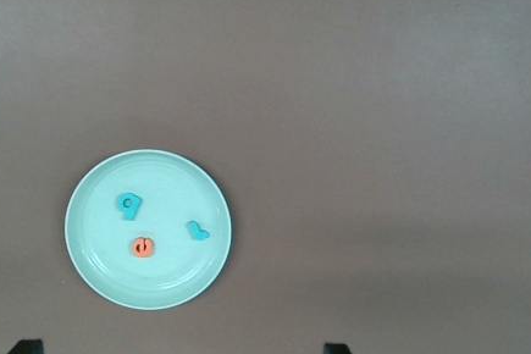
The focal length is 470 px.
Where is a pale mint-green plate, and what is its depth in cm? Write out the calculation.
Position in the image: (182, 213)
Edges: (65, 230), (231, 230)
Size in pixels = 231 - 65 = 166 px
True size ≈ 19.9 cm
Distance = focal length · true size / size in pixels = 470 · 19.9 / 166 = 56.3 cm
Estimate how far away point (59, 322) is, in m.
0.610
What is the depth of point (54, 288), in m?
0.602
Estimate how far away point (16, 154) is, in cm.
57.2
